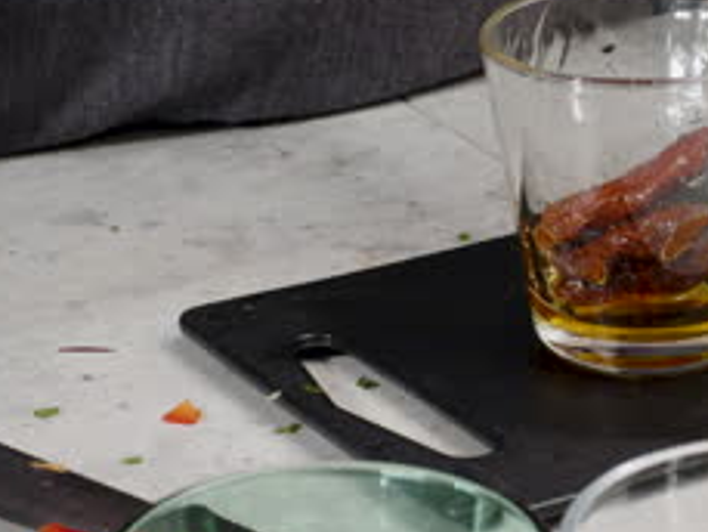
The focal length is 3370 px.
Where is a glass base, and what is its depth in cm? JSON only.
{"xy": [647, 351], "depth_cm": 83.4}
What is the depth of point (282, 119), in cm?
106.3
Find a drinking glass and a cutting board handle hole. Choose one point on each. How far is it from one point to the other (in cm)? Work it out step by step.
Drinking glass: at (644, 165), depth ≈ 81.8 cm
Cutting board handle hole: at (384, 400), depth ≈ 84.8 cm
Gap across the image ≈ 8.6 cm
Depth gap = 84.8 - 81.8 = 3.0 cm
Straight-line distance = √(gap across the image² + depth gap²) = √(8.6² + 3.0²) = 9.1 cm
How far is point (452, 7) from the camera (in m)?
1.115
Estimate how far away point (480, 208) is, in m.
0.972
